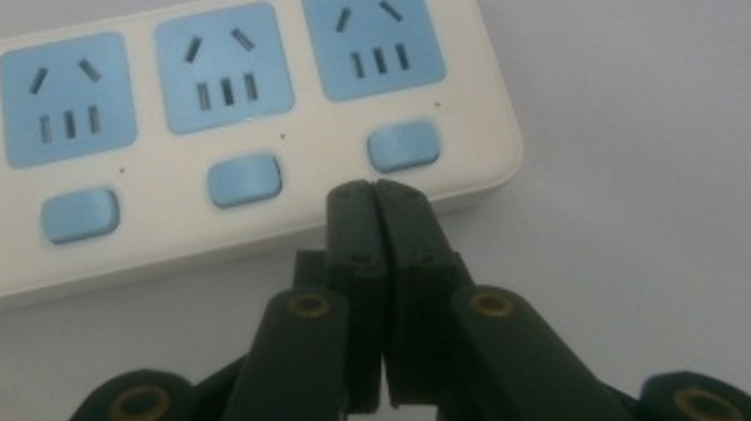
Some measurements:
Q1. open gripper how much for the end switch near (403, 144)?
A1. 1.1 centimeters

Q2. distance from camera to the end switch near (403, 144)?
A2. 13.4 centimeters

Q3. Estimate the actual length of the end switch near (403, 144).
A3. 1.9 centimeters

